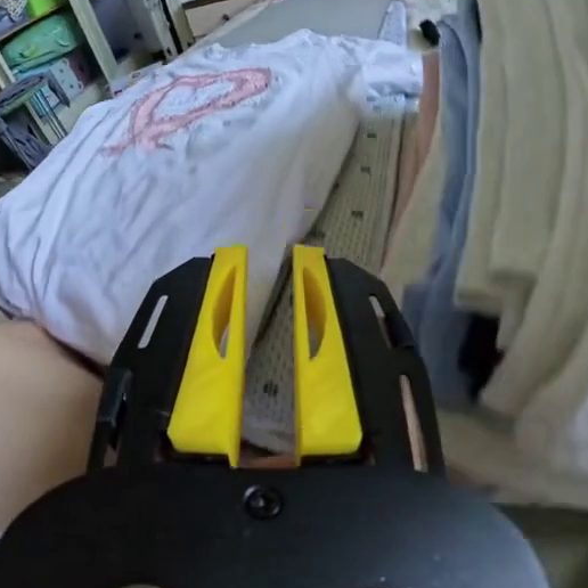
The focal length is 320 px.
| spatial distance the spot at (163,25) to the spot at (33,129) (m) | 1.81 |
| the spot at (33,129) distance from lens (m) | 2.35 |
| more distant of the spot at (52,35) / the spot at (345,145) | spot at (52,35) |
